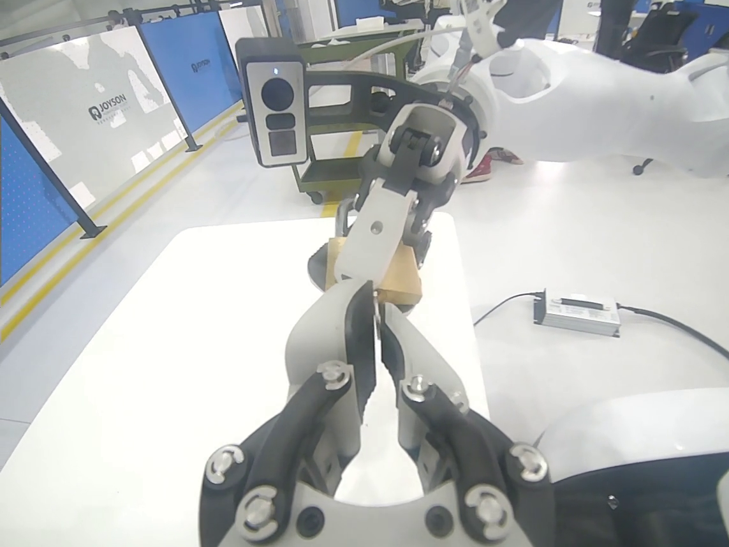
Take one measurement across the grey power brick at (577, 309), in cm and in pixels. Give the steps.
Real size ≈ 13.4 cm
Endpoints: (575, 330), (579, 294)
Apparent size = √((579 - 575)² + (330 - 294)²) = 36 px
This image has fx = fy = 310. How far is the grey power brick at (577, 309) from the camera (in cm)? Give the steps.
Distance from the camera = focal length × real size / apparent size = 310 × 13.4 / 36 = 115.4 cm
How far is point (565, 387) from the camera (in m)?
0.974
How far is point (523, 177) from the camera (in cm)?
198.5
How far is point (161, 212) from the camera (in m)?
2.125
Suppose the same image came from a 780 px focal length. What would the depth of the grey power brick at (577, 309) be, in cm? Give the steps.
Distance from the camera = focal length × real size / apparent size = 780 × 13.4 / 36 = 290.3 cm
